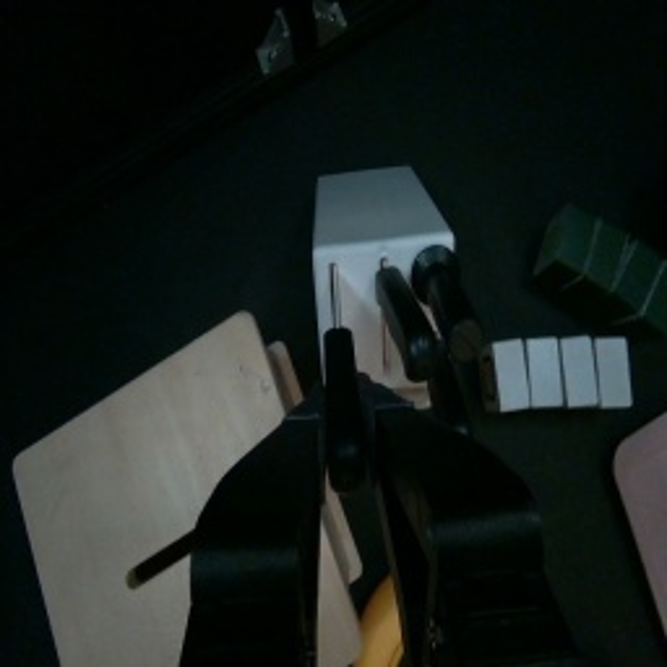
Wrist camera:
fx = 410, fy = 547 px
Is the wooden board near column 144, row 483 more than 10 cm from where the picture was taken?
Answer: yes
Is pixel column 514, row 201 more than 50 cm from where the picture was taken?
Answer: no
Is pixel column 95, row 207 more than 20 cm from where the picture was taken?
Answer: yes
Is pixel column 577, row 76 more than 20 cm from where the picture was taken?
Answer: yes
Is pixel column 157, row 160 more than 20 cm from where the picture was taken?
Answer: yes
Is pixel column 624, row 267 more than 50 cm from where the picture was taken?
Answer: no
